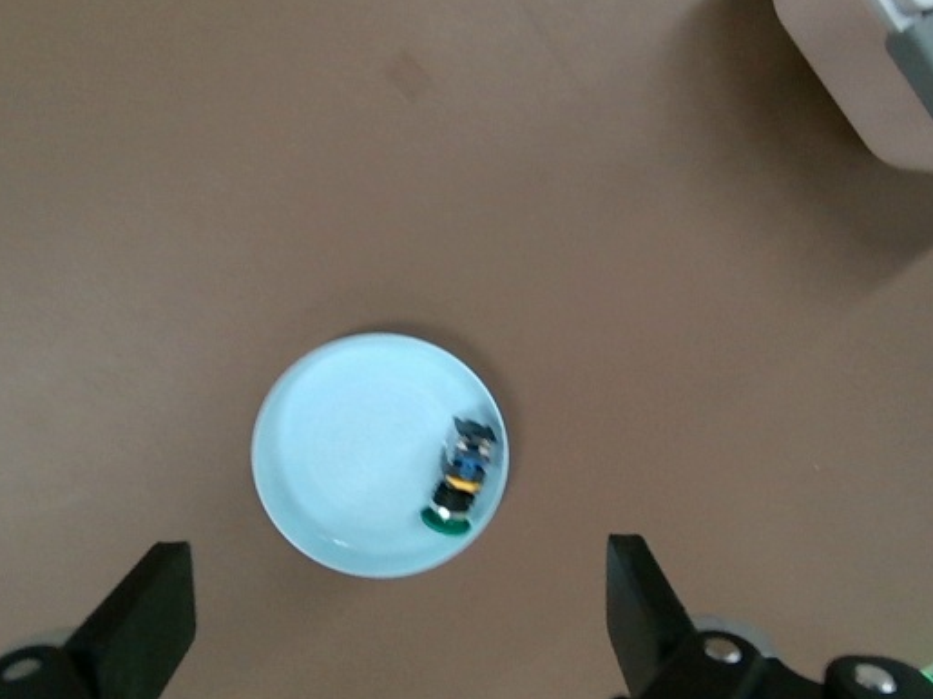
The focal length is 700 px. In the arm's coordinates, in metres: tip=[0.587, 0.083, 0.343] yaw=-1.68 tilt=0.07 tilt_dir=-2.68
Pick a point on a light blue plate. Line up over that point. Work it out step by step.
Light blue plate: pixel (354, 428)
Where the gripper would land: (416, 300)
Gap right in the image ≈ -0.049 m
Gap up in the image ≈ -0.095 m
Image right, in the arm's axes = (cos(yaw), sin(yaw)) = (cos(-1.68), sin(-1.68)) = (-0.109, -0.994)
Image up, in the arm's axes = (-sin(yaw), cos(yaw)) = (0.994, -0.109)
Move = gap right * image right + gap up * image up = -0.049 * (-0.109, -0.994) + (-0.095) * (0.994, -0.109) = (-0.089, 0.059) m
Target = tip + move = (0.587, 0.083) + (-0.089, 0.059) = (0.498, 0.142) m
Length of the move = sqrt((-0.089)^2 + 0.059^2) = 0.107 m
Lined up to begin with (within 0.02 m)? 0.107 >= 0.02, so no
